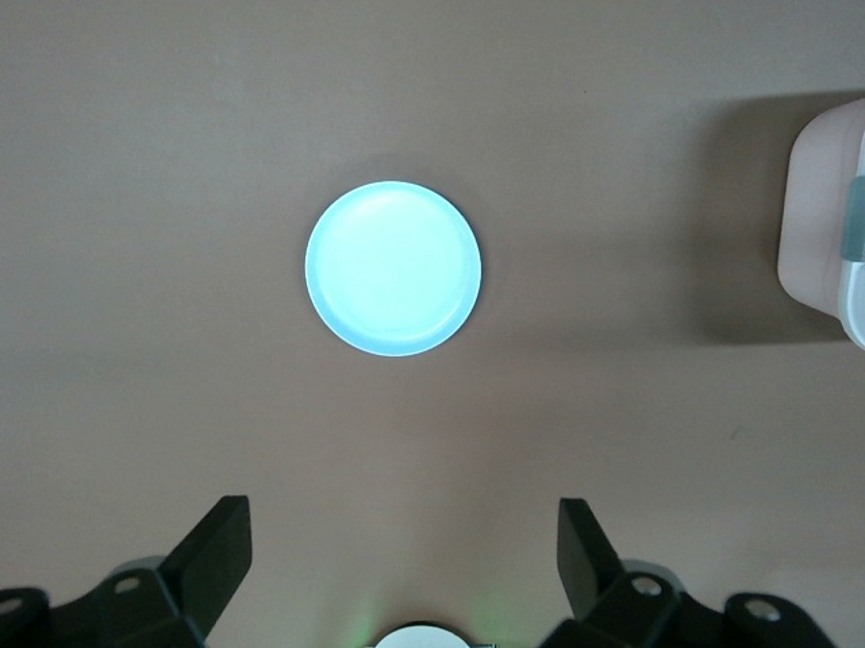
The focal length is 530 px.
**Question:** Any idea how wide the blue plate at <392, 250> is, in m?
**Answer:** About 0.185 m.

